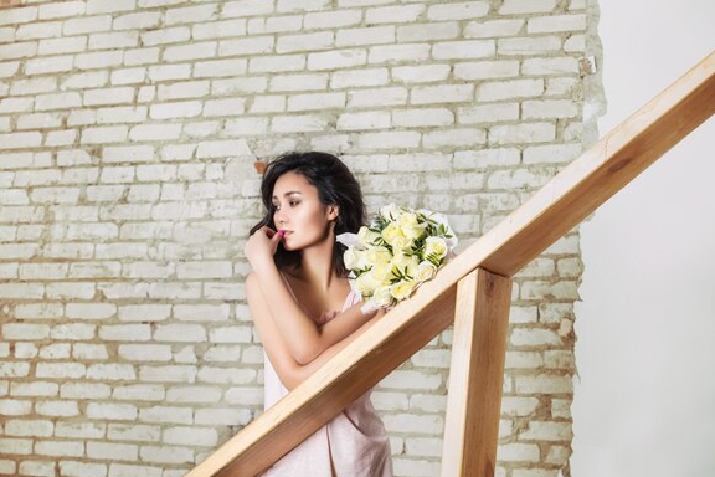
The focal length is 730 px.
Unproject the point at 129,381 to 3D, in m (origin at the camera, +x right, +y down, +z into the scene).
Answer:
(-0.98, 0.62, 3.10)

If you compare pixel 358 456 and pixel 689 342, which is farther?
pixel 689 342

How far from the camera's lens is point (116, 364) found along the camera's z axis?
3123mm

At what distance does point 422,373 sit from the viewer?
9.18 ft

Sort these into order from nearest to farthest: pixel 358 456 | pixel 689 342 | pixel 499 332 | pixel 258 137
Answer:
pixel 499 332 < pixel 358 456 < pixel 689 342 < pixel 258 137

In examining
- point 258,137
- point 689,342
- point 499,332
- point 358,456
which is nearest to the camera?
point 499,332

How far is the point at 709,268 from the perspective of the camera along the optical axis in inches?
101

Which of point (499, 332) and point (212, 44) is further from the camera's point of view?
point (212, 44)

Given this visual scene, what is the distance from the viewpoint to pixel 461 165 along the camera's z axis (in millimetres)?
2847

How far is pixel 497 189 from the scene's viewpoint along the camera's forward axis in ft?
9.19

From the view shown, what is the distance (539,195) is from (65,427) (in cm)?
295

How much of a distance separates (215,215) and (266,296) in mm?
1307

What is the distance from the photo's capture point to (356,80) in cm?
301

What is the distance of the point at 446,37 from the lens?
2926mm

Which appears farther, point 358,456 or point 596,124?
point 596,124

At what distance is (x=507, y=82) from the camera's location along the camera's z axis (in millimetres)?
2841

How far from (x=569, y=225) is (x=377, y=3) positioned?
2436mm

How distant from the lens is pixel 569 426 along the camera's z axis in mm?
2654

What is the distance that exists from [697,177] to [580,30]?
70cm

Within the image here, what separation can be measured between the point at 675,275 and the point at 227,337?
174 centimetres

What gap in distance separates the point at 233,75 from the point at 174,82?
0.29m

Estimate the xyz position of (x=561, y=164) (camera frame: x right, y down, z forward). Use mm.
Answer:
(772, -279, 2753)

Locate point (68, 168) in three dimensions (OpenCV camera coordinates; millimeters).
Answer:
(-1326, -322, 3311)
